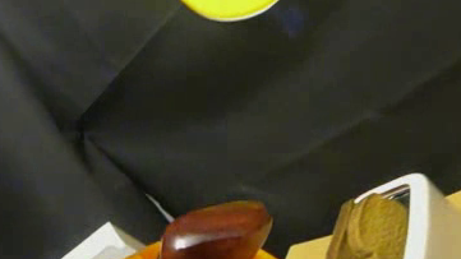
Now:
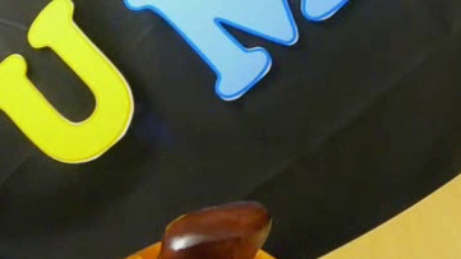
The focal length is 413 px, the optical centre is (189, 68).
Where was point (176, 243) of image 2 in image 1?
on the gripper
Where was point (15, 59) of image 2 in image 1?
out of view
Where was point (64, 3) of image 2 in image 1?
out of view
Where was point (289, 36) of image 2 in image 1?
out of view
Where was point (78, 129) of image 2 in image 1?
out of view
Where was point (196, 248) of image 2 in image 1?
on the gripper
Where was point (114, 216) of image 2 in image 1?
[286, 99]
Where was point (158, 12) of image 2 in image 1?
out of view
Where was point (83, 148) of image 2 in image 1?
out of view
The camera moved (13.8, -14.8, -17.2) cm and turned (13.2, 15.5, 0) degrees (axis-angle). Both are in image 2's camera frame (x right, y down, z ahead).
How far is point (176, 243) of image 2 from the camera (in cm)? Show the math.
Same point in image 1: it moves with the camera, so can't triangulate
Depth by eye ≈ 8.5 cm
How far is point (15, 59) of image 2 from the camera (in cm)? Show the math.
Same point in image 1: out of view, so can't triangulate
Depth by eye ≈ 80.1 cm
